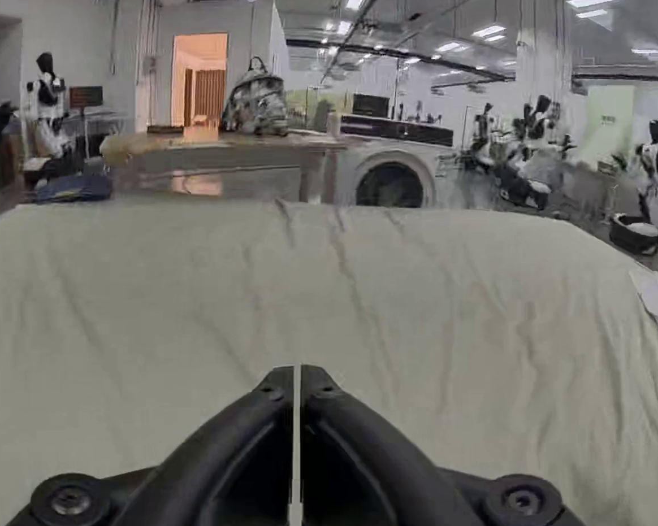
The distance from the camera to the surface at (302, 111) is 7.0m.
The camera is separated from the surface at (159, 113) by 5.3m.
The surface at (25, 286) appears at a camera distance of 0.4m.
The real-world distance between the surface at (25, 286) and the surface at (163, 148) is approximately 0.6m.
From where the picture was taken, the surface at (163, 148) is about 0.8m away.
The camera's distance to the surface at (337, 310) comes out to 0.5m.
